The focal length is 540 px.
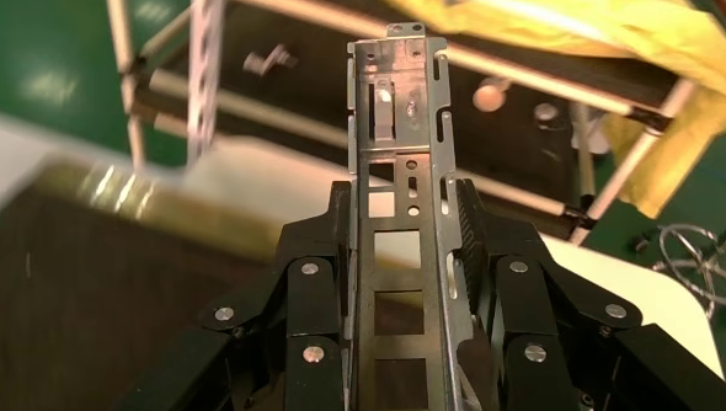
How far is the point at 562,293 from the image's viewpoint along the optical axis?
112mm

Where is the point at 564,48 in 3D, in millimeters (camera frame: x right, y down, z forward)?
(368, -287, 965)

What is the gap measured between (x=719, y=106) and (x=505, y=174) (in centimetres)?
45.4

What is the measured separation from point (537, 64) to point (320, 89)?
63.1cm

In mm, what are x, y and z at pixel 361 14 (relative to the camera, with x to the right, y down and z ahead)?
(-3, -353, 981)

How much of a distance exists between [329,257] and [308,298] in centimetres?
1.6

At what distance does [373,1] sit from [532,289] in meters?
0.986

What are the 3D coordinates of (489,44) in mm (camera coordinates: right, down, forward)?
(235, -299, 985)

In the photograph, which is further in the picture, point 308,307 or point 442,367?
point 442,367

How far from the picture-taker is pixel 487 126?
137.4 cm

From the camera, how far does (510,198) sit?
3.937 feet

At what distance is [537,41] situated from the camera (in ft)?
3.173

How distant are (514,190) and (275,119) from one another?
1.976 feet

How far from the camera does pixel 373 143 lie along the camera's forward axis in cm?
17.6

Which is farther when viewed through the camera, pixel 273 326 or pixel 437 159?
pixel 437 159

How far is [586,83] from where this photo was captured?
0.958 meters

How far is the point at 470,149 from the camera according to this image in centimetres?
129.8

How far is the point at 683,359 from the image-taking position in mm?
92

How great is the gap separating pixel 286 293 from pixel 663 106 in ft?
3.372

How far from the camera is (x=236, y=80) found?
1.378m
